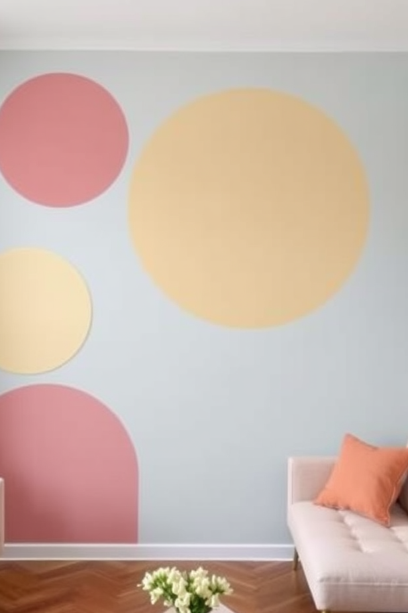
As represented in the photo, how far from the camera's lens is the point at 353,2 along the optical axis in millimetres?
3846

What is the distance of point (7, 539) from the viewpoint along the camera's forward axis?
4.41 metres

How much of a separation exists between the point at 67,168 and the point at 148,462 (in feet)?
5.51

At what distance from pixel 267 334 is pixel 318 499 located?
0.93 meters

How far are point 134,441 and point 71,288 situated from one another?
36.0 inches

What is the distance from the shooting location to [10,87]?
4398mm

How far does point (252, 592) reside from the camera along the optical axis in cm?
395

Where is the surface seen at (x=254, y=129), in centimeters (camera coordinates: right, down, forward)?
(28, -97, 441)

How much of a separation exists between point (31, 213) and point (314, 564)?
239 cm

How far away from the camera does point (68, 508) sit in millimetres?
4403

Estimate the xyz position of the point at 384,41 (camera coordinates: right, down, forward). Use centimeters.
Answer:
(99, -145, 440)

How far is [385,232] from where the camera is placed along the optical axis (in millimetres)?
4437

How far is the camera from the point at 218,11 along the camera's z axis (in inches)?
155

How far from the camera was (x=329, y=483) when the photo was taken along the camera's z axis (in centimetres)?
405

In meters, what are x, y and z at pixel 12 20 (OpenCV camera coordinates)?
(-0.98, -1.46, 4.08)

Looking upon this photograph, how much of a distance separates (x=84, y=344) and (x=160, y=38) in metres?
1.72

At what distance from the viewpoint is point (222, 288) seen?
4.41 meters

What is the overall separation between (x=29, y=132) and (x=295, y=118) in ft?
4.82
